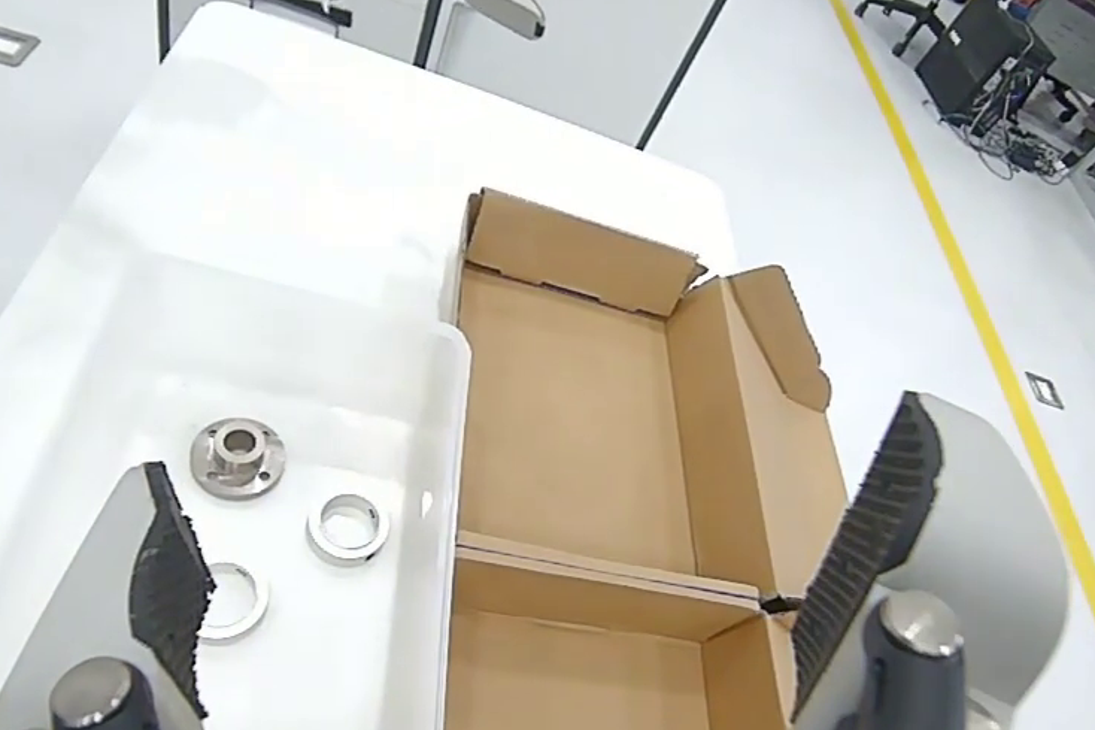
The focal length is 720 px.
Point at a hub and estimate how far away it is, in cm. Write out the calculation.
Pixel: (236, 454)
Edges: (237, 418), (237, 500)
Span in pixels = 500 − 418 = 82 px
Physical span ≈ 5.1 cm
Depth = focal length × physical span ÷ span in pixels = 720 × 5.1 ÷ 82 = 44.8 cm
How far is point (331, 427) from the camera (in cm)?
49.1
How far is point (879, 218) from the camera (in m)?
2.492
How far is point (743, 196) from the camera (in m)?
2.274
